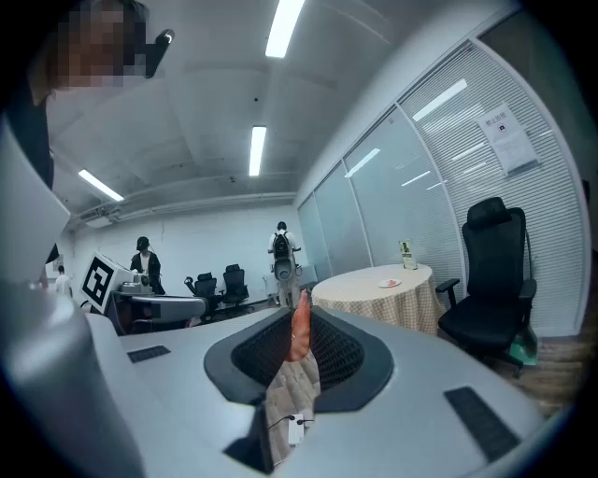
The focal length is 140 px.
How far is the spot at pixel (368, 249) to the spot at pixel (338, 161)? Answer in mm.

They're about 1420 millimeters apart.

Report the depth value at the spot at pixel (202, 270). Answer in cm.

Close to 299.8 centimeters.

